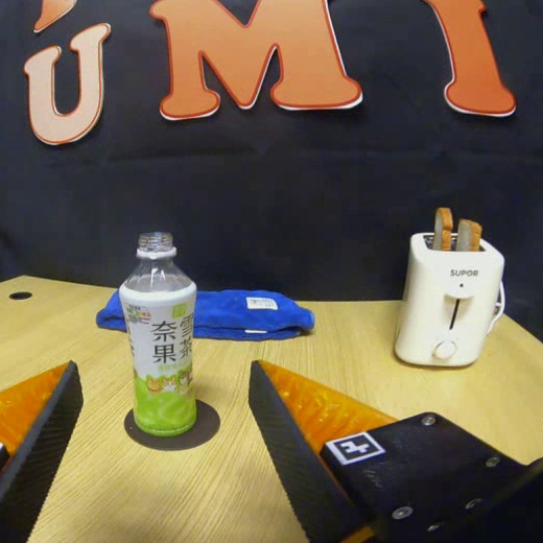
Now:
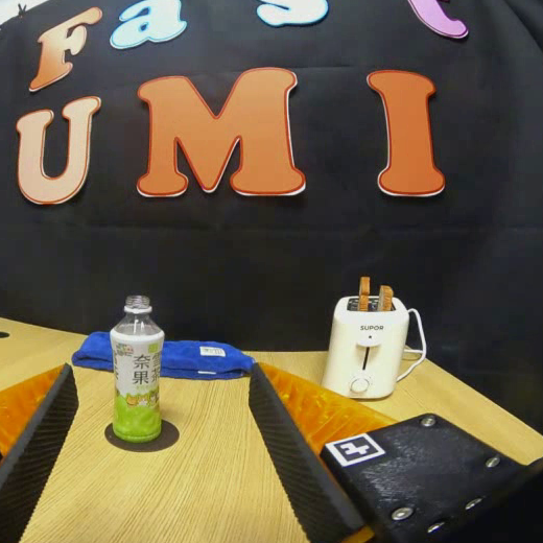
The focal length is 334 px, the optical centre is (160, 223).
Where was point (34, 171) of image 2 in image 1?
[46, 111]
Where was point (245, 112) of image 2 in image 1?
[279, 18]
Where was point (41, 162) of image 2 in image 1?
[52, 100]
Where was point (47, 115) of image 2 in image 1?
[54, 51]
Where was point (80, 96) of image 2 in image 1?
[88, 26]
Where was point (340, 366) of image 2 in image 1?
[422, 323]
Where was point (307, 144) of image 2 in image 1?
[357, 52]
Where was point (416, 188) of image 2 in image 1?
[486, 106]
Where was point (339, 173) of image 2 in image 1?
[400, 85]
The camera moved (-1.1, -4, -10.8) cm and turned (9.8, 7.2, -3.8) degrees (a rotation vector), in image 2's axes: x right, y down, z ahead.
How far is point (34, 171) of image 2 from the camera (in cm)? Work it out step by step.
In image 1: (46, 111)
Lens distortion: too large to triangulate
Estimated depth ~ 81.6 cm
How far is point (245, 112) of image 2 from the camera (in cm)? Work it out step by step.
In image 1: (279, 18)
Lens distortion: too large to triangulate
Estimated depth ~ 62.1 cm
